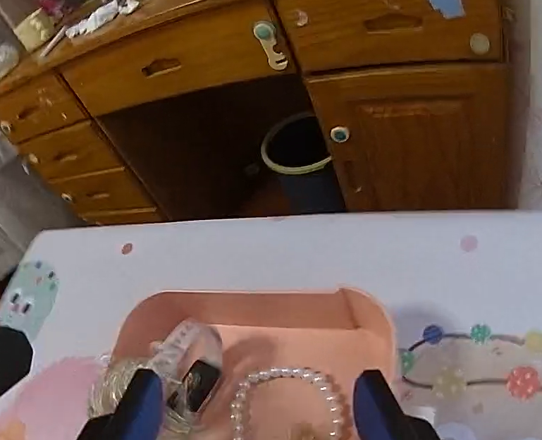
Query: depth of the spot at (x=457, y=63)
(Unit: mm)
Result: roughly 601mm
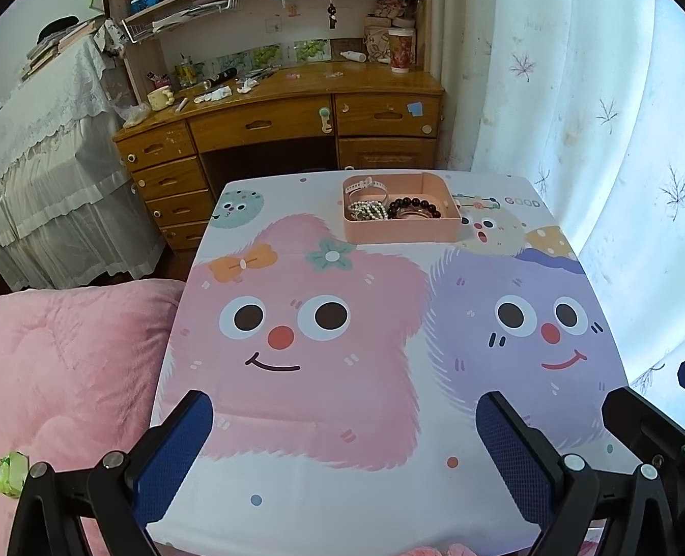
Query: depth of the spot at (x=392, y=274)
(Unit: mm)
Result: roughly 442mm
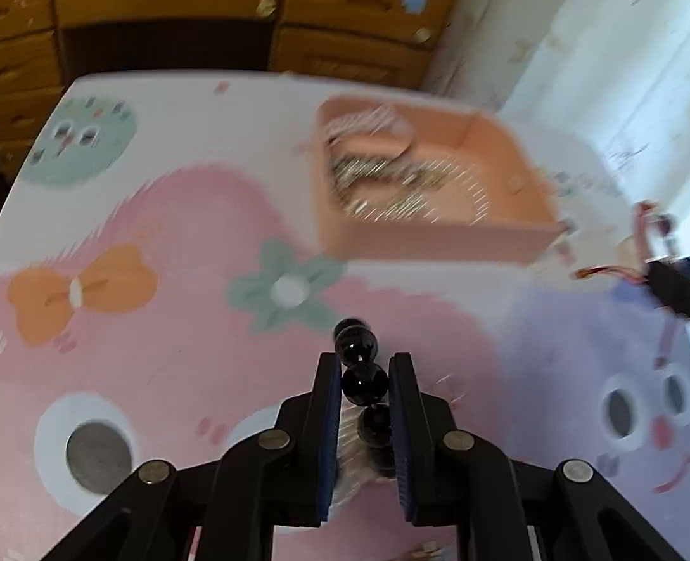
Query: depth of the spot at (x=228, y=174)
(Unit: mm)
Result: roughly 276mm
